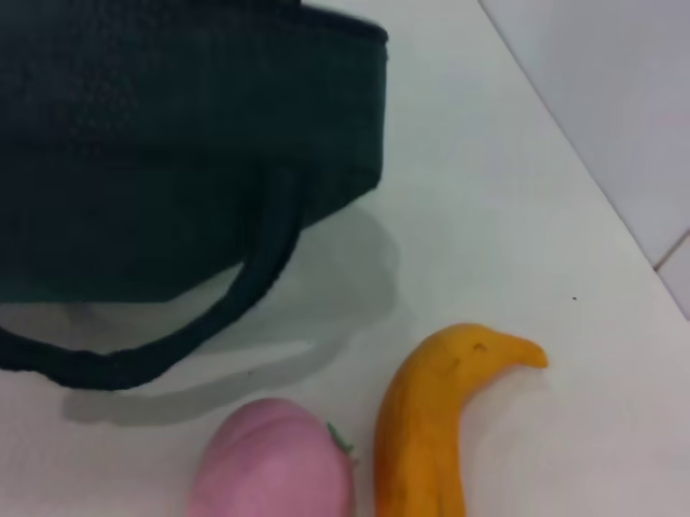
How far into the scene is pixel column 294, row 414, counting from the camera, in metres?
0.269m.
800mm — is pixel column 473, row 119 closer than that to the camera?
Yes.
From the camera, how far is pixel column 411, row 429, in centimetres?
28.3cm.
